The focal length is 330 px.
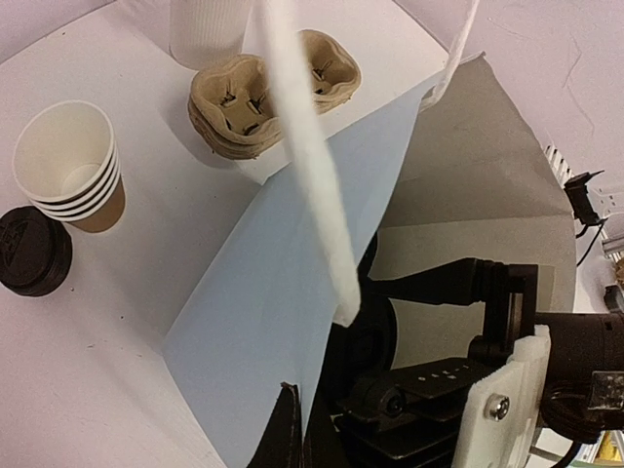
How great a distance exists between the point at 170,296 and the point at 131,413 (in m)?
0.13

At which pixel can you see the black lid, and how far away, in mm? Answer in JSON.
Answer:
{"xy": [34, 250], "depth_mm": 246}

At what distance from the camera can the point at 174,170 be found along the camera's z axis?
35.2cm

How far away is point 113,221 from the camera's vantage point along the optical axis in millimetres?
298

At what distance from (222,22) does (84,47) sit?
0.733 feet

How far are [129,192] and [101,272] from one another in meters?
0.09

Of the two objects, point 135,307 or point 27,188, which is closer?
point 27,188

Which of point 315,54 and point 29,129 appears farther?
point 315,54

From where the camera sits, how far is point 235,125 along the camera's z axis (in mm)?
351

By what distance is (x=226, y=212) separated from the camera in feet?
1.17

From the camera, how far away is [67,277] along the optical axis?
0.28m

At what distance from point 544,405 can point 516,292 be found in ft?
0.17

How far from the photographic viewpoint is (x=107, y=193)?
0.24 metres

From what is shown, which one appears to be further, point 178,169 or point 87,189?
point 178,169

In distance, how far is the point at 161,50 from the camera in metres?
0.39

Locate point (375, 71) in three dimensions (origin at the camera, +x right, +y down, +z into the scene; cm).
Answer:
(12.0, -25.7, 49.5)

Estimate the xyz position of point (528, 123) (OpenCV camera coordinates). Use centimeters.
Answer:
(50.7, -23.5, 59.9)

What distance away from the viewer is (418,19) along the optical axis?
0.62 metres
